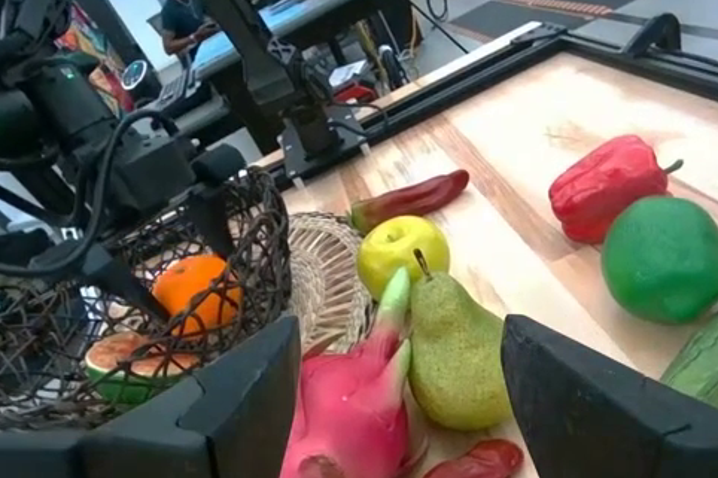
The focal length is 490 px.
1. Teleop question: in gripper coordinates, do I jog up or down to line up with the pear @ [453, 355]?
Down.
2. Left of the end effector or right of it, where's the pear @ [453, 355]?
Right.
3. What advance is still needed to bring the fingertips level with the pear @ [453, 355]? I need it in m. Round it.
0.14 m.
